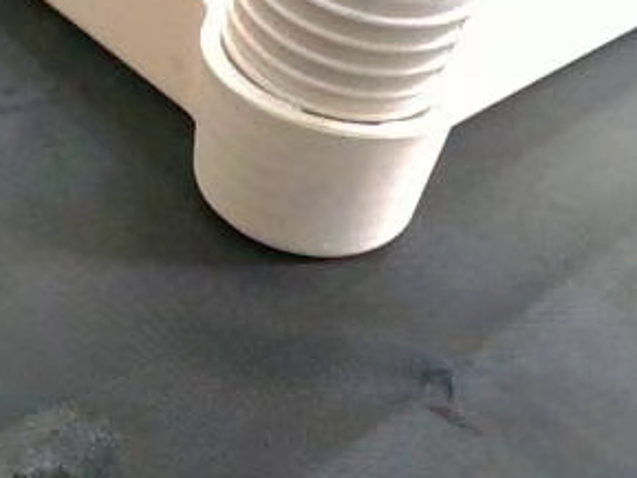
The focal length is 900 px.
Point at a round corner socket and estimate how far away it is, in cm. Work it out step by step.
Position in the image: (316, 177)
Endpoints: (193, 106), (414, 205)
Span in pixels = sqrt((414 - 193)^2 + (205 - 106)^2) = 242 px
Real span ≈ 5.6 cm
Depth = focal length * real span / span in pixels = 900 * 5.6 / 242 = 20.8 cm
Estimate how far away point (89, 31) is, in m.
0.243
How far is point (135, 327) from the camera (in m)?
0.195
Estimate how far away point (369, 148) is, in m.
0.188
